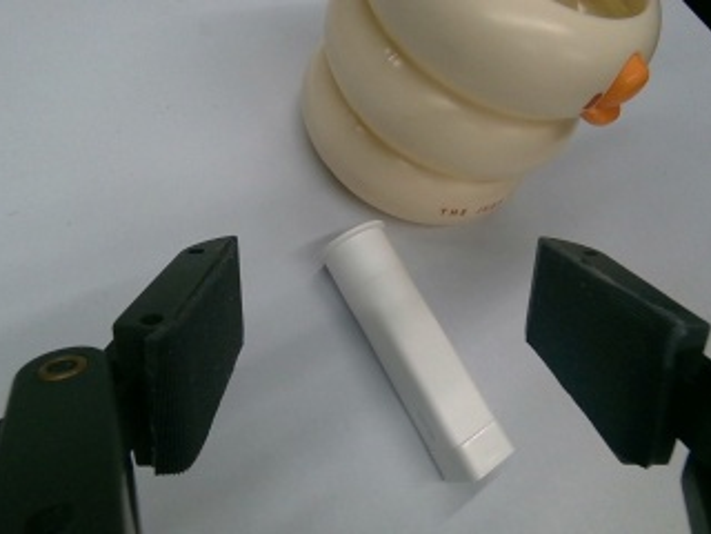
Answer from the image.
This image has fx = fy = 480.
[request] From the camera, how far is the cup seen at (474, 101) (cm)?
[reply] 14.2 centimetres.
[request] Tell me if the marker seen at (416, 352) is beyond 8 centimetres from the camera.
[reply] Yes.
[request] the spot at (207, 503) vs the spot at (523, 154), which is further away
[reply] The spot at (523, 154).
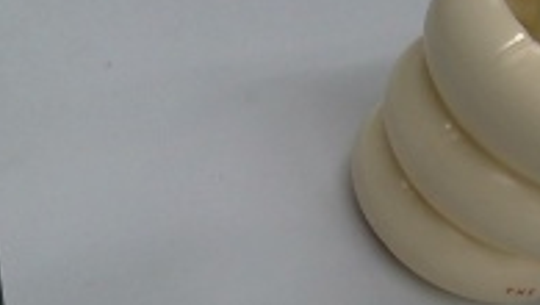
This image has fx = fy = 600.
[request] From the camera, how far is the holder seen at (527, 159) (cm)?
[reply] 17.4 centimetres.
[request] Tell me if the spot at (42, 259) is beyond 50 centimetres from the camera.
[reply] No.
